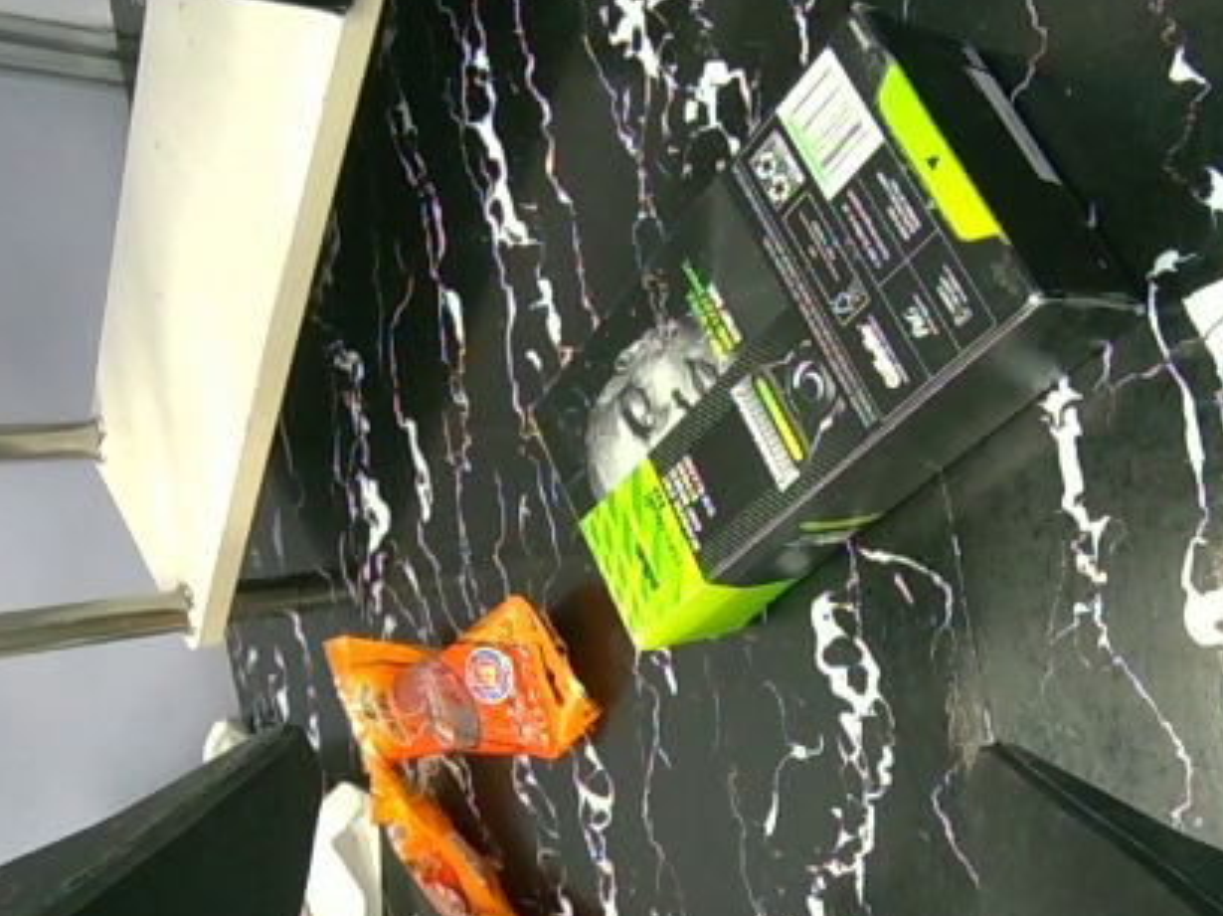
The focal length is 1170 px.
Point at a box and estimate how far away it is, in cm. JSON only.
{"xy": [887, 275], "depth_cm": 30.2}
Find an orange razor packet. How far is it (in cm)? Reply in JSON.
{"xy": [457, 878], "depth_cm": 57.4}
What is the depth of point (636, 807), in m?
0.498
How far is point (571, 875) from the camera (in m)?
0.539
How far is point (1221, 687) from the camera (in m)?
0.307
